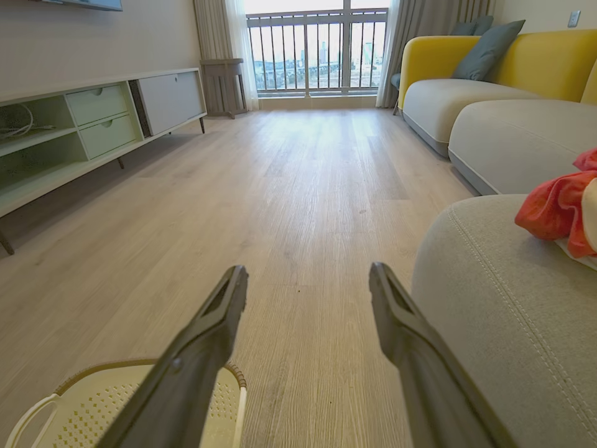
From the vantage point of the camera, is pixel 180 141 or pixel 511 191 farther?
pixel 180 141

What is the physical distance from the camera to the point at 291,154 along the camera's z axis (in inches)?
81.65

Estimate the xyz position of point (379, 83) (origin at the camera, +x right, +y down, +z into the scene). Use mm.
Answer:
(993, -1734, 3764)

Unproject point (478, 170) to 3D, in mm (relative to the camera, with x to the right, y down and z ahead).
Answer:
(751, -221, 1264)

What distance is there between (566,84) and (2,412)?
245.3 centimetres

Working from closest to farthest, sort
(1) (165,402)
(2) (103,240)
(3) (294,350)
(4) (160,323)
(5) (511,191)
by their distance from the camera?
(1) (165,402), (3) (294,350), (4) (160,323), (5) (511,191), (2) (103,240)

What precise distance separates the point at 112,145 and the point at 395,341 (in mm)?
1838

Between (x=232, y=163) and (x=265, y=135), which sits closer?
(x=232, y=163)

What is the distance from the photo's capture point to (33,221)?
4.423ft

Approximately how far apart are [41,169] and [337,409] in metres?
1.57

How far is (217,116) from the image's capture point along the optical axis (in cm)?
343.2

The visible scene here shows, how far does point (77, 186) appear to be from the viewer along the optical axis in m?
1.72

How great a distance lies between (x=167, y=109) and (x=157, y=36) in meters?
0.90

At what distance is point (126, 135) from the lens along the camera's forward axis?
169.6 centimetres

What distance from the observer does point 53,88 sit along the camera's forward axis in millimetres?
1242

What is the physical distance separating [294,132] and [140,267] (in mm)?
1919

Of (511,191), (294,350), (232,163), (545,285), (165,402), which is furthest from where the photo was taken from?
(232,163)

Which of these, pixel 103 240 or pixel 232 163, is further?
pixel 232 163

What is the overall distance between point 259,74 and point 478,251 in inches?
158.57

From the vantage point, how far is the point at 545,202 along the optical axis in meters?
0.34

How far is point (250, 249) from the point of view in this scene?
106.7cm

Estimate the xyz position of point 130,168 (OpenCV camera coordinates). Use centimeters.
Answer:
(-105.5, -34.8, 194.7)

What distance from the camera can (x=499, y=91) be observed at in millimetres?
1674
